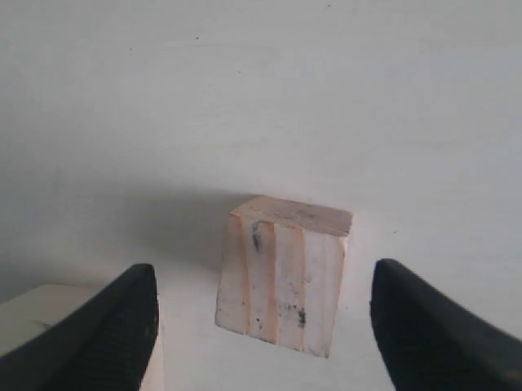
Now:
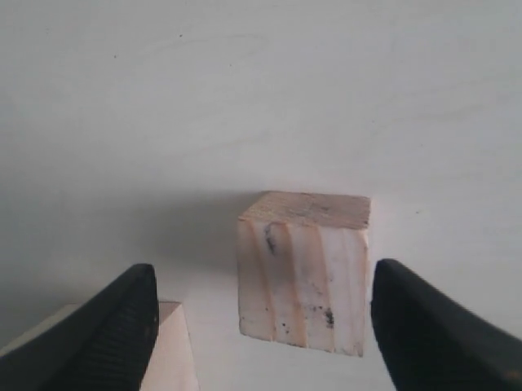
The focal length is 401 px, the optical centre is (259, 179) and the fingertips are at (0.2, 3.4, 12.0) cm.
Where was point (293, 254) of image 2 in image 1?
[276, 253]
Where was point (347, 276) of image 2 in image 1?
[323, 279]
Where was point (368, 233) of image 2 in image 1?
[347, 241]
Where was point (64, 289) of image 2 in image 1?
[44, 268]
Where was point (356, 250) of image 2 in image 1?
[334, 255]
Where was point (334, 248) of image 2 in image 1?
[315, 251]
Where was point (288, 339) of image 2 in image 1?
[260, 334]
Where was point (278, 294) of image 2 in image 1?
[257, 290]
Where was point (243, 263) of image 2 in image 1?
[227, 256]
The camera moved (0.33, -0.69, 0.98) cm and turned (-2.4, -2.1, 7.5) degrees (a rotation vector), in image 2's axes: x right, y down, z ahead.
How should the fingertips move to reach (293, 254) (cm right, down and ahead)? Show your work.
In image 1: (276, 253)
Lens distortion: small
Without the rotation = (276, 253) rotated by (2.4, 2.1, -7.5) degrees = (299, 232)
Shift in y = 232 - 254 = -22 px
Pixels from centre = 232 - 179 = 53 px
Depth = (focal length * move down - pixels from centre * move ahead) / shift = (401 * (-0.69) - 53 * 0.98) / (-22) = (-276.69 - 51.94) / (-22) = -328.63 / (-22) = 14.9 cm
Right of the camera = (x - centre x) * depth / focal length = (293 - 259) * 14.9 / 401 = 1.3 cm
Down from the camera = (y - centre y) * depth / focal length = (254 - 179) * 14.9 / 401 = 2.8 cm
Offset = (right, down, depth) - fingertips = (1.3, 2.8, 14.9) - (0.2, 3.4, 12.0) = (1.1, -0.6, 2.9) cm
Between the fingers? no
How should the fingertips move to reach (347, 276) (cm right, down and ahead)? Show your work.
In image 1: (323, 279)
Lens distortion: small
Without the rotation = (323, 279) rotated by (2.4, 2.1, -7.5) degrees = (349, 252)
Shift in y = 252 - 276 = -24 px
Pixels from centre = 252 - 179 = 73 px
Depth = (focal length * move down - pixels from centre * move ahead) / shift = (401 * (-0.69) - 73 * 0.98) / (-24) = (-276.69 - 71.54) / (-24) = -348.23 / (-24) = 14.5 cm
Right of the camera = (x - centre x) * depth / focal length = (347 - 259) * 14.5 / 401 = 3.2 cm
Down from the camera = (y - centre y) * depth / focal length = (276 - 179) * 14.5 / 401 = 3.5 cm
Offset = (right, down, depth) - fingertips = (3.2, 3.5, 14.5) - (0.2, 3.4, 12.0) = (3.0, 0.1, 2.5) cm
Between the fingers? no
